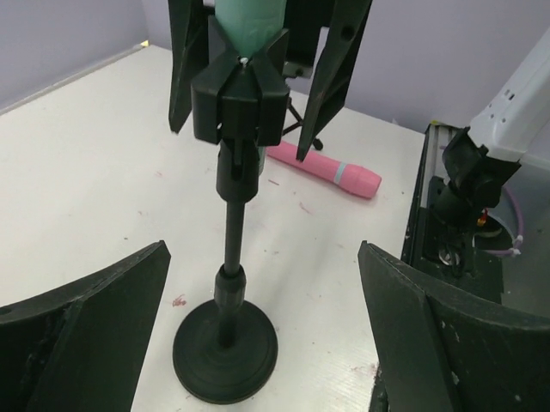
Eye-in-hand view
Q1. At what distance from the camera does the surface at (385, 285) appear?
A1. Somewhere near 115 millimetres.

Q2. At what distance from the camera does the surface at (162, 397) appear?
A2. Somewhere near 321 millimetres.

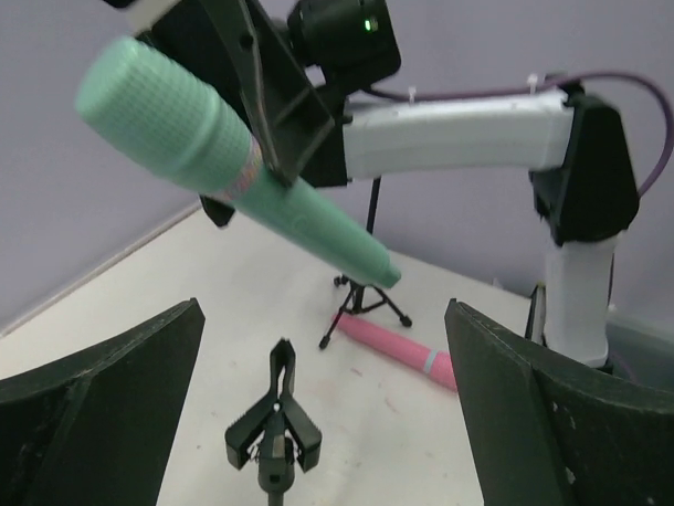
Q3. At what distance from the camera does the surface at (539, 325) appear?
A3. Somewhere near 754 millimetres.

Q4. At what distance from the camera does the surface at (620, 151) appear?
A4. Somewhere near 328 millimetres.

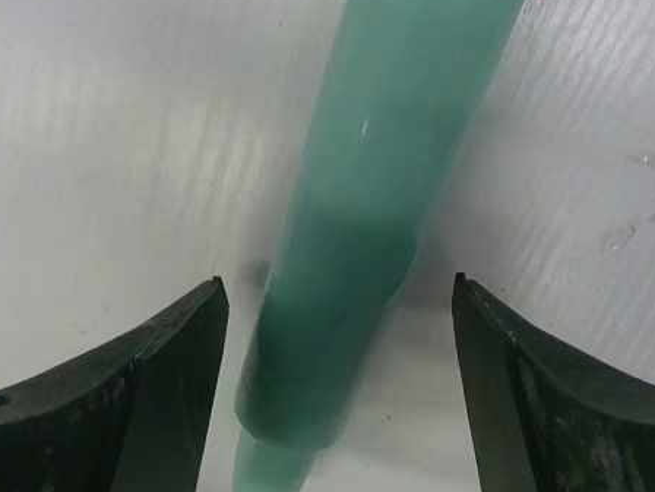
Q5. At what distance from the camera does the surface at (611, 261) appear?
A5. Somewhere near 151 millimetres.

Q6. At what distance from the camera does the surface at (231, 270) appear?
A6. Somewhere near 166 millimetres.

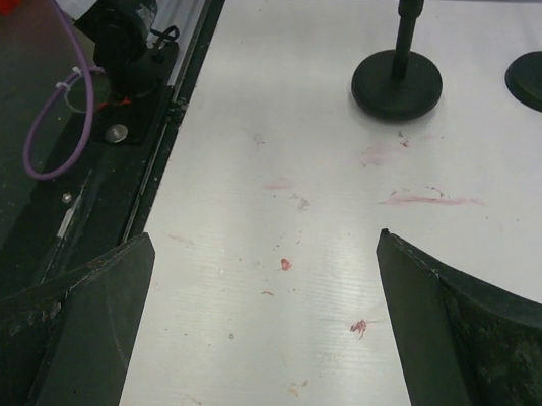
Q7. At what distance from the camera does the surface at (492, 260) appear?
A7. Somewhere near 391 millimetres.

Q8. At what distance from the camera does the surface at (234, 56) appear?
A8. Somewhere near 583 millimetres.

